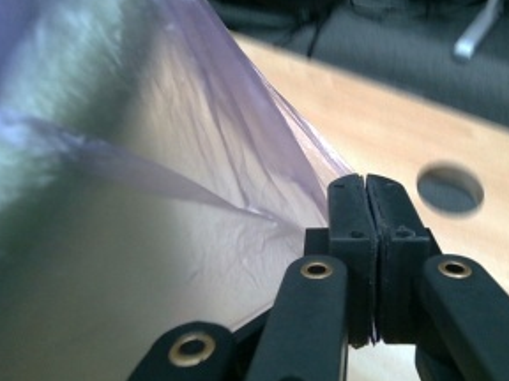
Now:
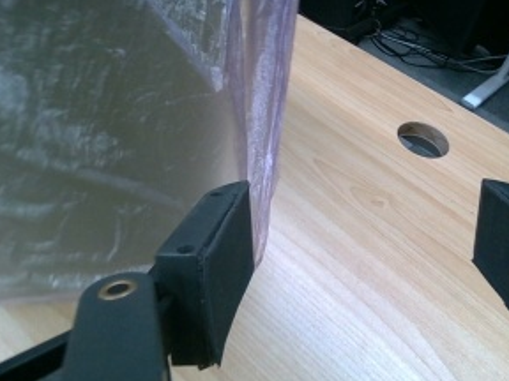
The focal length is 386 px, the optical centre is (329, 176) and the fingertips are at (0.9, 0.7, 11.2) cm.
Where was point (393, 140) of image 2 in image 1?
[415, 205]
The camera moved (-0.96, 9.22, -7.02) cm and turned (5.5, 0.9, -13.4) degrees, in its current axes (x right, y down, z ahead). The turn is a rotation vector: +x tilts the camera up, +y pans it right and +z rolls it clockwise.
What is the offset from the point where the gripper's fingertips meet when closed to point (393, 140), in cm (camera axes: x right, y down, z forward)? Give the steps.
Same point in image 1: (415, 205)
Lens distortion: small
Without the rotation = (415, 205) rotated by (-5.5, -0.9, 13.4) degrees = (396, 261)
Disparity in y = 261 − 140 = 121 px
Pixels from centre = 261 − 176 = 85 px
Depth = (focal length × move down − pixels from centre × move ahead) ÷ disparity = (386 × 9.22 − 85 × (-7.02)) ÷ 121 = (3558.92 − (-596.7)) ÷ 121 = 4155.62 ÷ 121 = 34.3 cm
Right of the camera = (x − centre x) × depth ÷ focal length = (393 − 329) × 34.3 ÷ 386 = 5.7 cm
Down from the camera = (y − centre y) × depth ÷ focal length = (140 − 176) × 34.3 ÷ 386 = -3.2 cm
Offset = (right, down, depth) − fingertips = (5.7, -3.2, 34.3) − (0.9, 0.7, 11.2) = (4.8, -3.9, 23.1) cm
Would the fingertips close on that exact spot? no
